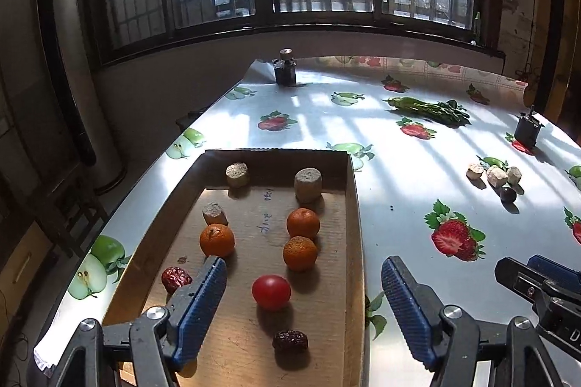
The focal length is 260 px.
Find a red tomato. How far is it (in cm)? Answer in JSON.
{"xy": [271, 291], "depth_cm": 19.1}
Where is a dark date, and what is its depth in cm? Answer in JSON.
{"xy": [291, 341], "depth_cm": 16.8}
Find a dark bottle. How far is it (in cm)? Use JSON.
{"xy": [285, 71], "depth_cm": 64.2}
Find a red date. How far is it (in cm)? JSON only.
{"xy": [176, 279], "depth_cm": 19.9}
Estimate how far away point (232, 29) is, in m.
1.24
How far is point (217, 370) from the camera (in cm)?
16.1
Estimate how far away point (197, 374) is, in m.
0.16
